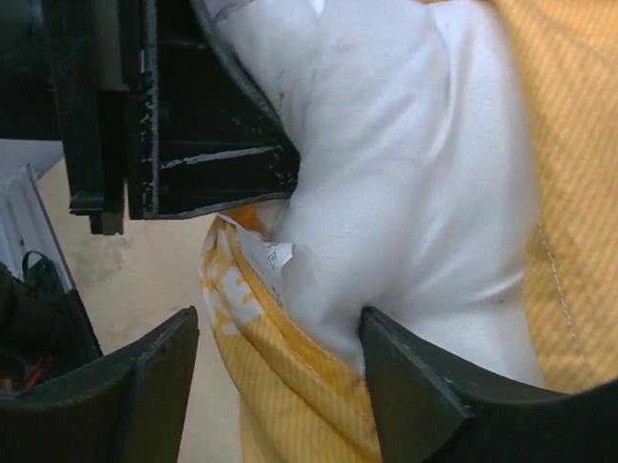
<question>Compute the depth of the point at [320, 178] in camera coordinates.
A) 14.4 centimeters
B) 9.8 centimeters</question>
<answer>A) 14.4 centimeters</answer>
<question>Length of the straight line joining the point at [320, 178] and the point at [129, 295]?
A) 37.0 centimeters
B) 151.8 centimeters
C) 75.0 centimeters
D) 18.3 centimeters</question>
<answer>A) 37.0 centimeters</answer>
<question>Depth to the point at [129, 295], please.
A) 44.3 centimeters
B) 68.4 centimeters</question>
<answer>A) 44.3 centimeters</answer>
<question>What distance separates the point at [13, 122] from the camera?
A) 12.2 centimeters
B) 4.6 centimeters
C) 7.4 centimeters</question>
<answer>A) 12.2 centimeters</answer>
<question>From where this photo was taken, how far away is the point at [252, 321]?
A) 6.8 centimeters
B) 13.9 centimeters
C) 19.8 centimeters
D) 9.7 centimeters</question>
<answer>B) 13.9 centimeters</answer>
<question>Measure the point at [252, 321] to the point at [596, 163], straight line.
A) 5.2 centimeters
B) 13.4 centimeters
C) 8.3 centimeters
D) 3.2 centimeters</question>
<answer>B) 13.4 centimeters</answer>
<question>What's the camera's distance to the point at [596, 163]?
A) 15.5 centimeters
B) 10.0 centimeters</question>
<answer>A) 15.5 centimeters</answer>
<question>Find out if the point at [367, 285] is farther than 30 centimeters from the camera
A) No
B) Yes</question>
<answer>A) No</answer>
